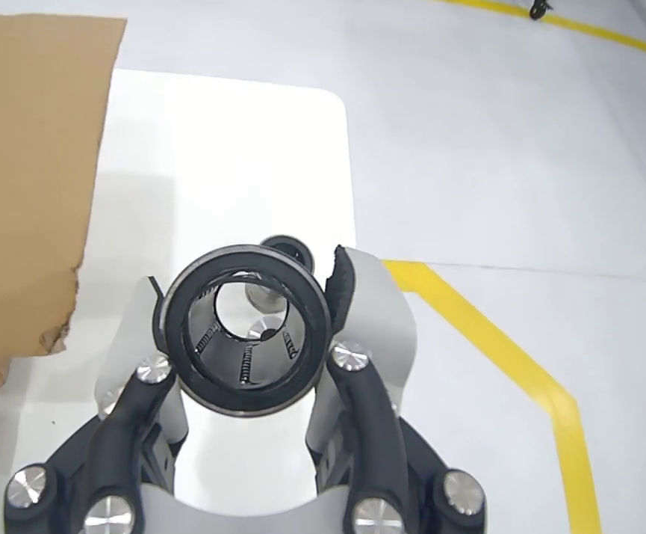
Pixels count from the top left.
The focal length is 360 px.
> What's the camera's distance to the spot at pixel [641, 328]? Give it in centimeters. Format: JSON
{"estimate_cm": 124.9}
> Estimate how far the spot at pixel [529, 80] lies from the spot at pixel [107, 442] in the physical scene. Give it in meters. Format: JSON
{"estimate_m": 2.069}
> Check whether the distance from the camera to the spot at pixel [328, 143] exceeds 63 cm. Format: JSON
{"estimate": false}
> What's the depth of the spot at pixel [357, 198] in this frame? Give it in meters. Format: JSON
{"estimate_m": 1.168}
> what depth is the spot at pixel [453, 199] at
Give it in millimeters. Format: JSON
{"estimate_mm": 1266}
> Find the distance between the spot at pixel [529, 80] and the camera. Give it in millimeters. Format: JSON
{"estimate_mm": 1692}
